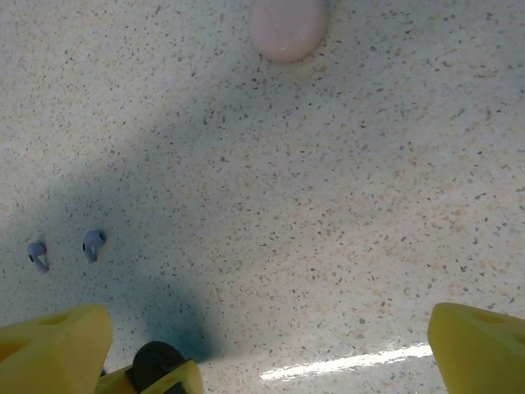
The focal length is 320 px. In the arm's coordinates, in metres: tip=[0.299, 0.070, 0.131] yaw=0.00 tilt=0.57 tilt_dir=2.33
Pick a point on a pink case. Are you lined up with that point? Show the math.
Pink case: pixel (287, 29)
Going straight down, the gripper lands at: (344, 243)
Gap right in the image ≈ -0.028 m
Gap up in the image ≈ 0.128 m
Image right, in the arm's axes = (cos(yaw), sin(yaw)) = (cos(0.00), sin(0.00)) = (1.000, 0.000)
Image up, in the arm's axes = (-sin(yaw), cos(yaw)) = (0.000, 1.000)
Move = gap right × image right + gap up × image up = -0.028 × (1.000, 0.000) + 0.128 × (0.000, 1.000) = (-0.028, 0.128) m
Target = tip + move = (0.299, 0.070) + (-0.028, 0.128) = (0.271, 0.198) m
Distance to move = √((-0.028)² + 0.128²) = 0.131 m
Lined up (within 0.02 m)? 0.131 ≥ 0.02, so no
